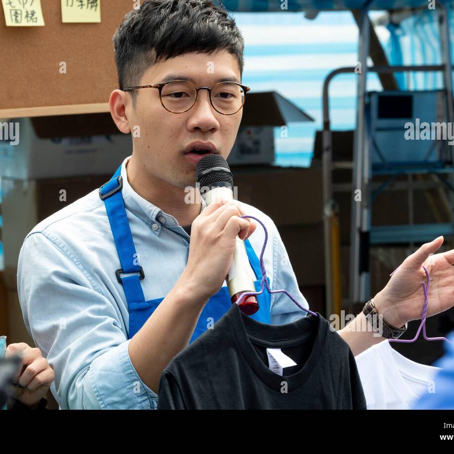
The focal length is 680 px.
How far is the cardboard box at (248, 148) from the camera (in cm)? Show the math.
Opposite edges: (227, 157), (275, 157)
Actual span ≈ 21.0 cm
Apparent span = 275 − 227 = 48 px
Distance = focal length × actual span / apparent span = 680 × 21.0 / 48 = 297.5 cm
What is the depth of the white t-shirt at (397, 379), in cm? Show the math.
Opposite edges: (357, 368), (438, 368)
Actual span ≈ 14.1 cm
Apparent span = 438 − 357 = 81 px
Distance = focal length × actual span / apparent span = 680 × 14.1 / 81 = 118.4 cm
